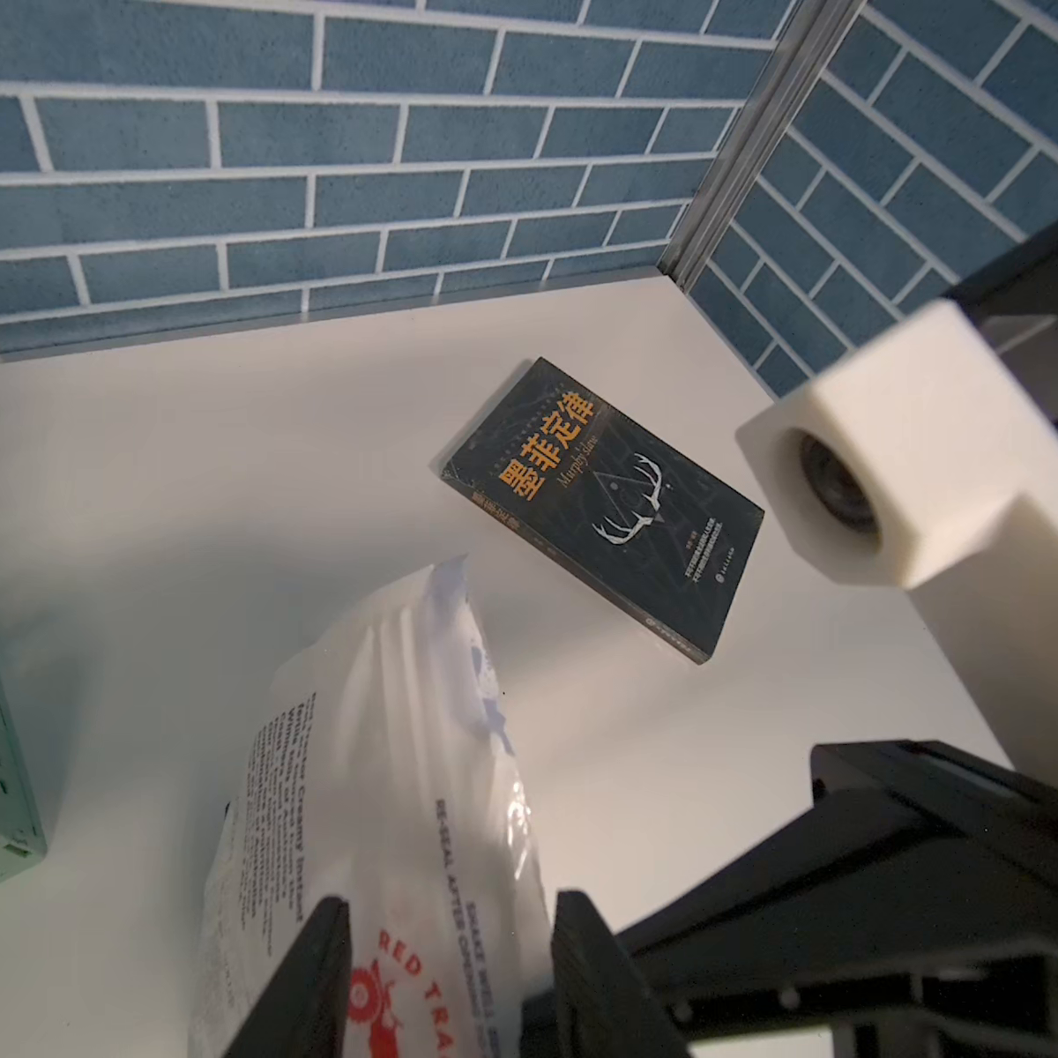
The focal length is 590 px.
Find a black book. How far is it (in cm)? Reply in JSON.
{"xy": [556, 465], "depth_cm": 41.9}
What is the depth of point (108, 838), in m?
0.26
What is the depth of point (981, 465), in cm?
7.4
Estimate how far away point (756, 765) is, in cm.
35.8
